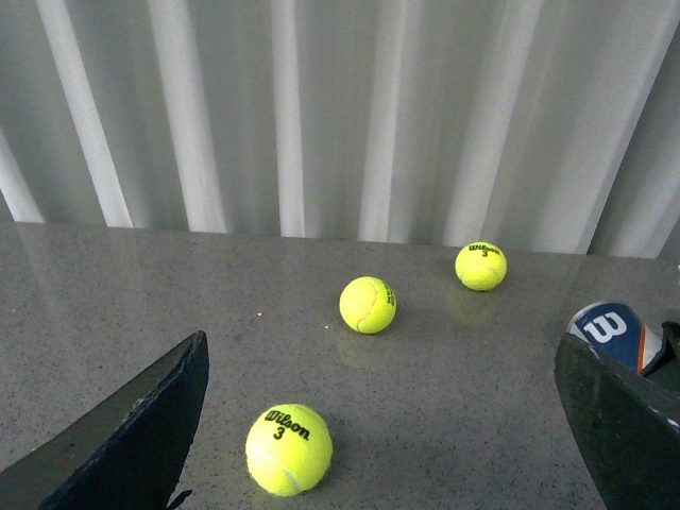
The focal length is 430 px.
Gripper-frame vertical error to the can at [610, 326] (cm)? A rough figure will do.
down: 16
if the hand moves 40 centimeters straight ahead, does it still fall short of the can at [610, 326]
nope
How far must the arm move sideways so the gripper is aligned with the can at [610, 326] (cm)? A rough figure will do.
right: 23
